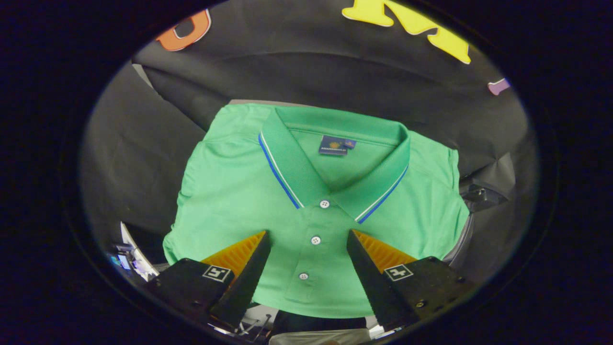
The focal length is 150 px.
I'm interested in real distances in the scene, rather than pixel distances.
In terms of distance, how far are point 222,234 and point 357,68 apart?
63.4 cm

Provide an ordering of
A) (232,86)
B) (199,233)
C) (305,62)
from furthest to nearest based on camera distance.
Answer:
(232,86) → (305,62) → (199,233)

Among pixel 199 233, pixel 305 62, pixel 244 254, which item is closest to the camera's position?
pixel 244 254

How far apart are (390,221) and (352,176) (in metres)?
0.07

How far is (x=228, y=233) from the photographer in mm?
141

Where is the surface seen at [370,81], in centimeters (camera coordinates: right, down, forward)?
(23.4, -41.5, 46.1)

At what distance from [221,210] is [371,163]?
0.600ft

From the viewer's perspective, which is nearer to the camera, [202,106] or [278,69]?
[278,69]

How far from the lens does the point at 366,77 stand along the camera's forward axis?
44.1 centimetres

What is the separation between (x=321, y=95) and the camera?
1.974ft

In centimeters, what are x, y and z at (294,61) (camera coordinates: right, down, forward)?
(-5.9, -45.9, 39.9)

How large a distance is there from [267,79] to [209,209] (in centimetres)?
61.7

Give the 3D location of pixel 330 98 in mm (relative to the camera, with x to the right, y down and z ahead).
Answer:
(89, -392, 613)

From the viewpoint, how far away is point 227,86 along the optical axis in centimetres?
52.3

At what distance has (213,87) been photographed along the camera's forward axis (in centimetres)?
51.4

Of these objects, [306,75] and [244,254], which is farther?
[306,75]

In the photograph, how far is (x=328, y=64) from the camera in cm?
40.3

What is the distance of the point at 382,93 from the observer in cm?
51.8

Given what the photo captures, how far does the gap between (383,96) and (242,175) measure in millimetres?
667

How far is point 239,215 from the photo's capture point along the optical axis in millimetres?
149

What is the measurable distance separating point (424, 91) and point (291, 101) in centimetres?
62.7

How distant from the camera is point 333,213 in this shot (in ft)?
0.47

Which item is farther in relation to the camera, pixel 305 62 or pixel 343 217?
pixel 305 62
